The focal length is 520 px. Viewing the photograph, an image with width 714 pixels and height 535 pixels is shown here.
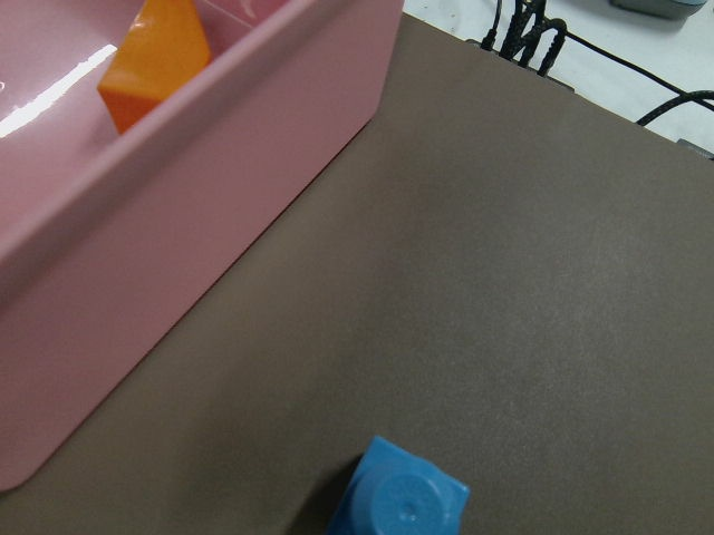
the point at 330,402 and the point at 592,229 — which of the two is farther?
the point at 592,229

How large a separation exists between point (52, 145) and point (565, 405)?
24.2 cm

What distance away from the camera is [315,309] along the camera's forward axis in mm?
206

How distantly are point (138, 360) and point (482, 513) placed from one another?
13.3 centimetres

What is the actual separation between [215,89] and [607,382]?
17.5 centimetres

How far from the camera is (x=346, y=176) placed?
0.236m

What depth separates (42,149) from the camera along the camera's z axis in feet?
0.750

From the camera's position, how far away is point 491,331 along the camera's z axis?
20.7 centimetres

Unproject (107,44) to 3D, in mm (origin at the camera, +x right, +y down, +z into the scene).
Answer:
(-127, -112, 260)

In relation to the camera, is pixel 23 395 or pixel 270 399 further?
pixel 270 399

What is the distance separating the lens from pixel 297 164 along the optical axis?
20.2cm

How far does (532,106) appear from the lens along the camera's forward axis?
262 millimetres

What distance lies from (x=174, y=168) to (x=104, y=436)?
0.106 meters

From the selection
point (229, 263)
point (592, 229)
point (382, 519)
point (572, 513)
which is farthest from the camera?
point (592, 229)

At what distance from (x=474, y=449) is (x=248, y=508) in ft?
0.267

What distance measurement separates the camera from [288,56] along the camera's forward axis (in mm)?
145

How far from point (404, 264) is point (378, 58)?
0.084 m

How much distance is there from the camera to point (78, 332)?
14.2cm

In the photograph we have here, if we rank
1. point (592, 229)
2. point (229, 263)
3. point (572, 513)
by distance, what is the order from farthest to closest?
1. point (592, 229)
2. point (229, 263)
3. point (572, 513)

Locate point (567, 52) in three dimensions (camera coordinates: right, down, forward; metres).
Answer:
(0.175, -0.179, 0.432)

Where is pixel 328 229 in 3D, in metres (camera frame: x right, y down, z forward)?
(-0.013, -0.016, 0.223)

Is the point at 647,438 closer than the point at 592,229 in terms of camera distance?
Yes

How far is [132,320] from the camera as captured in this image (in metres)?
0.164
